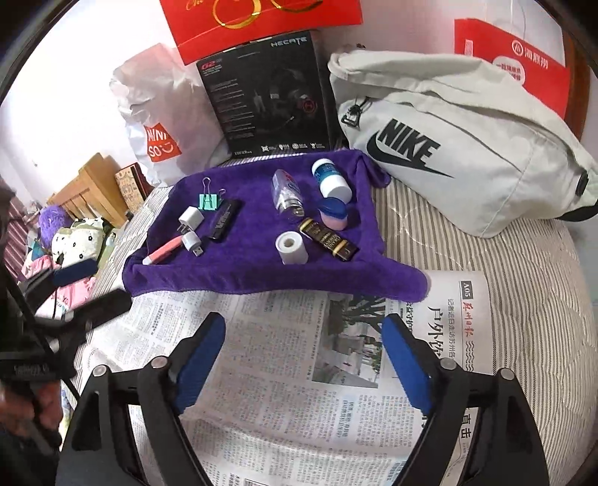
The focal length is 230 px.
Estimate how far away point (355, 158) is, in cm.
29.8
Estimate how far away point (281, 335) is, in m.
0.21
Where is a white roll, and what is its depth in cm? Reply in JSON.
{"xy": [289, 243], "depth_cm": 24.5}
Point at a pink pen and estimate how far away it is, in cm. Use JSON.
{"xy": [165, 250], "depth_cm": 28.9}
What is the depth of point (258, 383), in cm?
18.9
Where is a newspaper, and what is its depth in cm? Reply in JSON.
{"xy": [302, 400], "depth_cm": 17.3}
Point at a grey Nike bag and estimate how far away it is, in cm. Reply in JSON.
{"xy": [449, 123], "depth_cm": 18.6}
